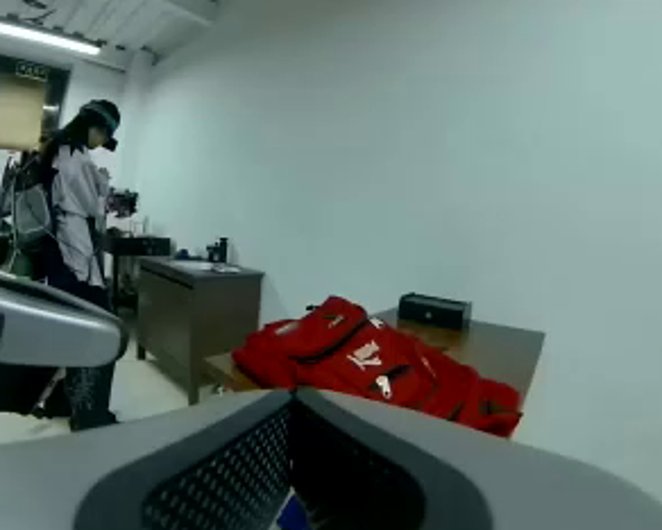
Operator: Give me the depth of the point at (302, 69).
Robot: Approx. 1.84m
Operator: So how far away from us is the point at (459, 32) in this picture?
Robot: Approx. 1.27m
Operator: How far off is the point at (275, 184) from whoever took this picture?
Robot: Approx. 1.99m
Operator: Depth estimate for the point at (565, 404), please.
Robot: Approx. 1.10m
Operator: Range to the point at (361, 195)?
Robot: Approx. 1.62m
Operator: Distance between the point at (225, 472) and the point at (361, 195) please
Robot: Approx. 1.60m
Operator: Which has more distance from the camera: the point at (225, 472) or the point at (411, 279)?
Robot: The point at (411, 279)
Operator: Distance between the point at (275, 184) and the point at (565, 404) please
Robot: Approx. 1.79m
